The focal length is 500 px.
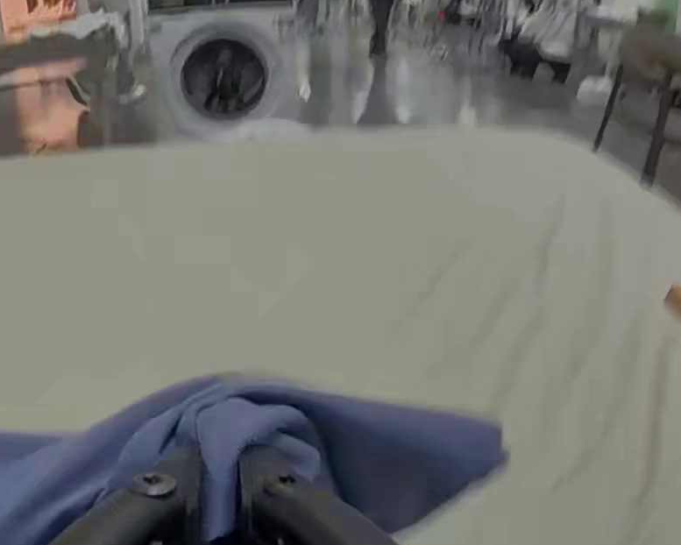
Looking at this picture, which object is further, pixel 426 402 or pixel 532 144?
pixel 532 144

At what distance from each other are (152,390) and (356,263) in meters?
0.282

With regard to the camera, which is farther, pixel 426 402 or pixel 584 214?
pixel 584 214

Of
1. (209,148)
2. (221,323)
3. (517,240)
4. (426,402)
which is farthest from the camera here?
(209,148)

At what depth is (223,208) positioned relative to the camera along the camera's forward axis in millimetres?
686

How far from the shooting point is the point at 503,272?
590 millimetres

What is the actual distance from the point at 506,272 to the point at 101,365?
461 mm

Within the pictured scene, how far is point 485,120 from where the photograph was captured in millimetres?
3203

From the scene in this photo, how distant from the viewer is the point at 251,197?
2.355 ft

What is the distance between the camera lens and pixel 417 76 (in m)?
4.208

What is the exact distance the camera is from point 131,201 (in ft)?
2.282

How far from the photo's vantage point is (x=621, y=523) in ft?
1.060

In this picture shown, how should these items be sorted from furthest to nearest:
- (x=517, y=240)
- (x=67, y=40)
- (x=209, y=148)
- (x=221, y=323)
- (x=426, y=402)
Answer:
(x=67, y=40)
(x=209, y=148)
(x=517, y=240)
(x=221, y=323)
(x=426, y=402)

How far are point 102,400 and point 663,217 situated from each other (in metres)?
0.876

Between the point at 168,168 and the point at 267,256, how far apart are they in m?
0.336

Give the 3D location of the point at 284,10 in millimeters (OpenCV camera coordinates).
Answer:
(-185, -1019, 1762)

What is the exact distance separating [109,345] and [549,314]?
459mm

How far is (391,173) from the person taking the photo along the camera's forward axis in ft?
2.668

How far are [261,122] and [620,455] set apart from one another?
6.174 ft

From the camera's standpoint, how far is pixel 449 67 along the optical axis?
15.460 feet

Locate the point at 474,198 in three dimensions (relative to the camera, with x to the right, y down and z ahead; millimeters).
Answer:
(209, -110, 754)

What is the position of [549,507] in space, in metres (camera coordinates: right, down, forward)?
(0.165, 0.176, 0.338)

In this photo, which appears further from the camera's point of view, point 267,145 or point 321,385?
point 267,145
